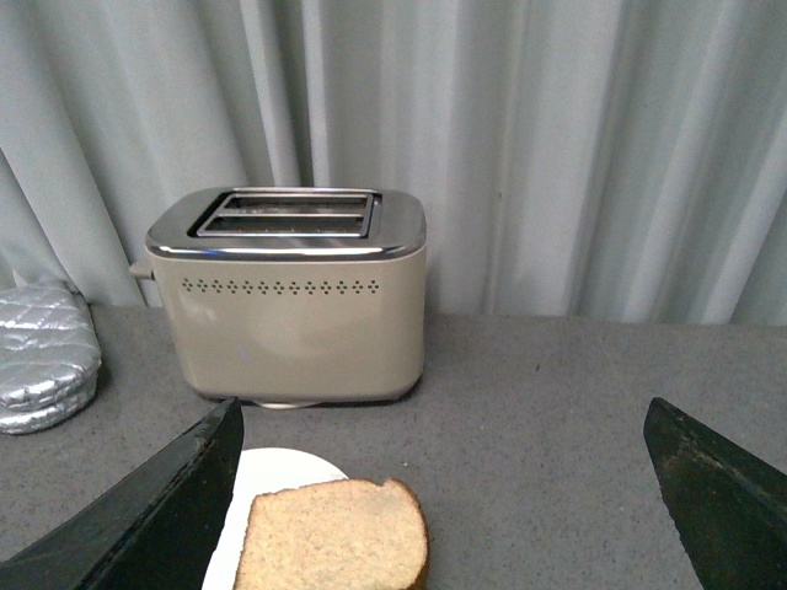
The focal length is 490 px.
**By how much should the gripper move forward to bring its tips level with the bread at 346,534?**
approximately 5.6 in

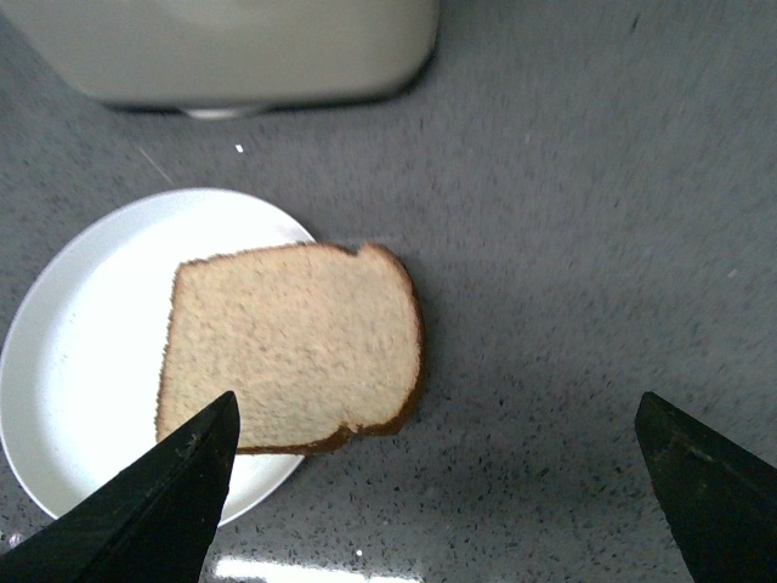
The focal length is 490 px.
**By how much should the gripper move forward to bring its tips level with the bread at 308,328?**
approximately 4.6 in

